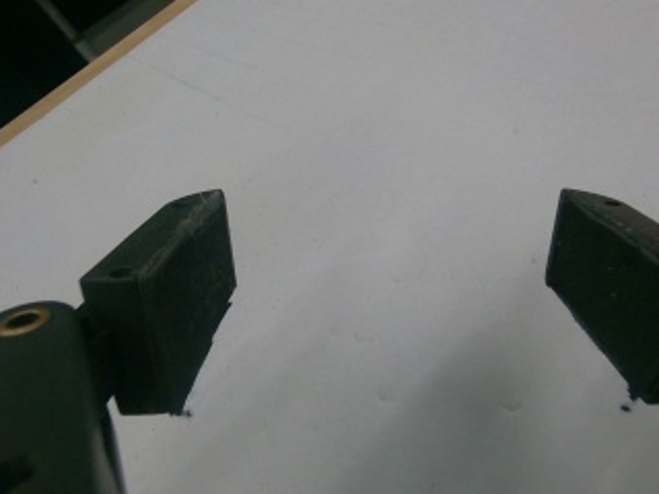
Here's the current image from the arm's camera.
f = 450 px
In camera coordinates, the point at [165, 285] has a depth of eight centimetres.
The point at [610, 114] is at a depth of sixteen centimetres.
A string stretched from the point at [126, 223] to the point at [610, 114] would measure twenty-two centimetres.
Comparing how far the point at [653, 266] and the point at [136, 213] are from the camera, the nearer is the point at [653, 266].
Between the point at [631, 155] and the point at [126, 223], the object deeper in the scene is the point at [126, 223].
